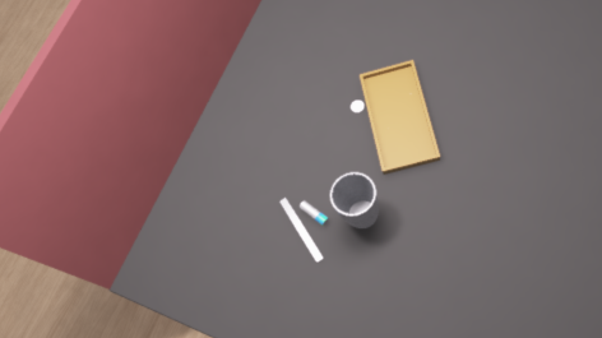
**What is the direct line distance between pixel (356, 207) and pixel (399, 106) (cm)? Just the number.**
18.6

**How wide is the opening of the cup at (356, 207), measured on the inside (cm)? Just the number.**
6.2

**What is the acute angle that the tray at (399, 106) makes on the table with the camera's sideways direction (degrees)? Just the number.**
81

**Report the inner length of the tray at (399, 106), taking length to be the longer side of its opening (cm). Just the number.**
17.5

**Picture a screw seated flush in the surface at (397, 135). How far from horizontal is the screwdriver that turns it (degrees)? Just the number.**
90

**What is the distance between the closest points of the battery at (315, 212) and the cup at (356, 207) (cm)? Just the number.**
2.8

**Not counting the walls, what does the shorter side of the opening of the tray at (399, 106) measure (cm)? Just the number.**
8.4

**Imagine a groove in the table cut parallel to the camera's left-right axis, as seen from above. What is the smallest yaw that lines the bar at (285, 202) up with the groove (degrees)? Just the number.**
60

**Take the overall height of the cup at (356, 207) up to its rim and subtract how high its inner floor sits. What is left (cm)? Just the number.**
8.9

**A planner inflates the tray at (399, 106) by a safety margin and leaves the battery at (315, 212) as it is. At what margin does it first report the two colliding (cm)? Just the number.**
11.3

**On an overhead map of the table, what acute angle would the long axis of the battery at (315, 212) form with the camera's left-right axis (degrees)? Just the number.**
42

